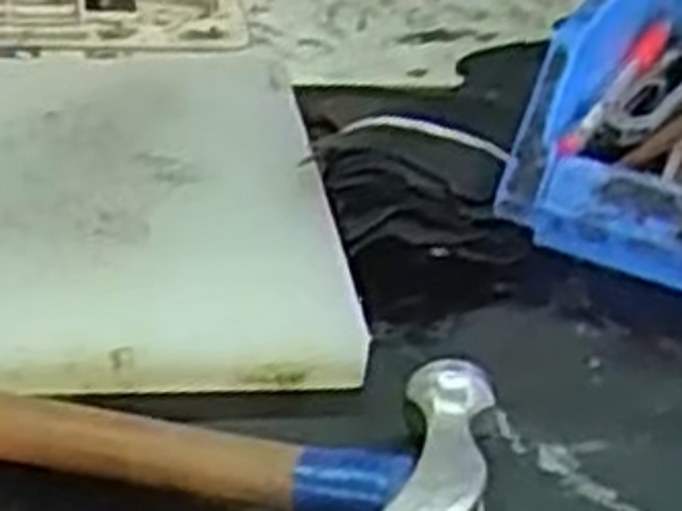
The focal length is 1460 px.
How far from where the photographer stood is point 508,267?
50.6 centimetres

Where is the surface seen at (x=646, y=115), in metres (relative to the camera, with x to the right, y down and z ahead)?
(0.112, -0.051, 0.554)

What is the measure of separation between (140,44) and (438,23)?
136 millimetres

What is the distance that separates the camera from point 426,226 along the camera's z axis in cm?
50.2

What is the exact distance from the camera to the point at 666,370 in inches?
19.07

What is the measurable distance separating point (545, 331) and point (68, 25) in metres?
0.268

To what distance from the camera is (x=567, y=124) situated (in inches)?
20.50

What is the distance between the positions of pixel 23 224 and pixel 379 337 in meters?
0.124

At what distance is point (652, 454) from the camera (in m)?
0.455

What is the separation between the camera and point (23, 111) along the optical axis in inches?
21.16

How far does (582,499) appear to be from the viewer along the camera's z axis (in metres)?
0.436

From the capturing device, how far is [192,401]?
1.466 ft

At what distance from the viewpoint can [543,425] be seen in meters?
0.461

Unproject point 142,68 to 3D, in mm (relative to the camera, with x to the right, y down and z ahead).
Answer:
(-80, -76, 585)

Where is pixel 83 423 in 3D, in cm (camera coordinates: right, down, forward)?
(-7.4, 4.8, 41.1)
